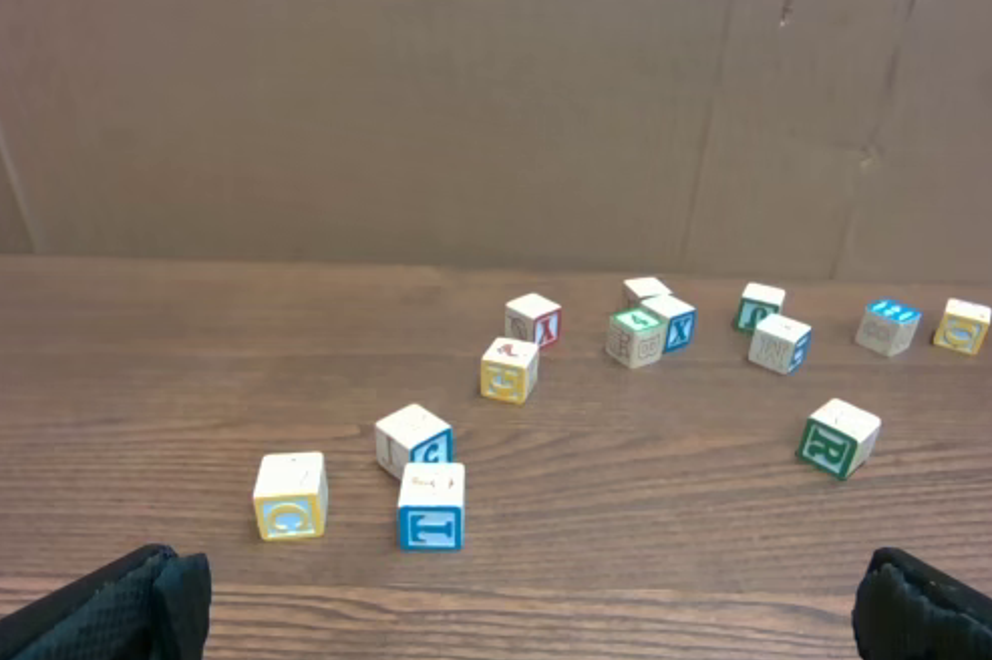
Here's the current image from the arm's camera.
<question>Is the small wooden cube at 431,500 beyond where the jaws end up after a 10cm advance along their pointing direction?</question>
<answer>yes</answer>
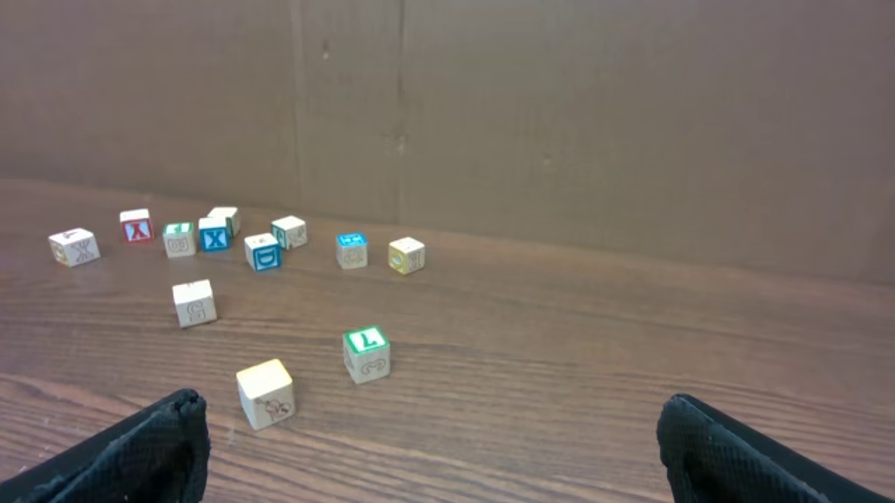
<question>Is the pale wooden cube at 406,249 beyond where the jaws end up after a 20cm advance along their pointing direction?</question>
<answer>yes</answer>
